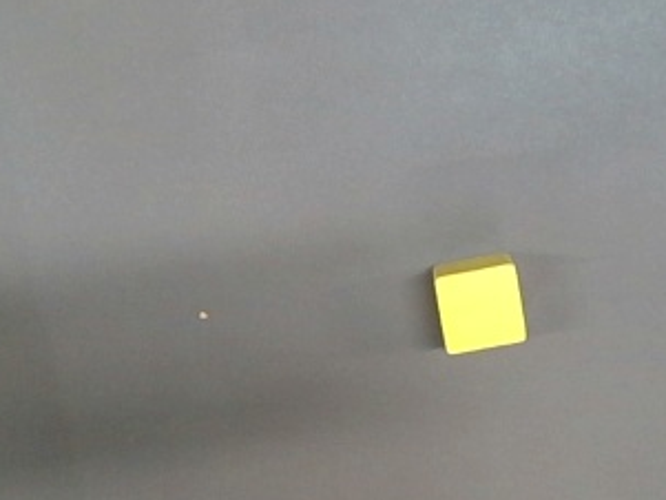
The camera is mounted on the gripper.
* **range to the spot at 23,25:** 570 millimeters
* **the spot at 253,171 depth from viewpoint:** 569 millimeters
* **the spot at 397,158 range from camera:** 558 millimeters
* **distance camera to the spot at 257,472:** 601 millimeters
